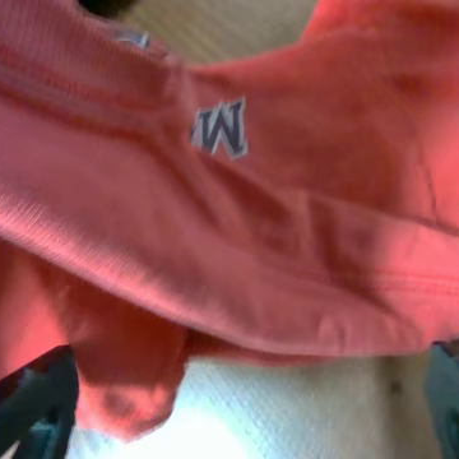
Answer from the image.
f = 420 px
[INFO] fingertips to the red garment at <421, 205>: 13cm
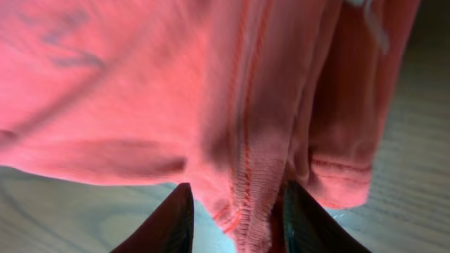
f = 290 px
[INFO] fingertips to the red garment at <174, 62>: 8cm
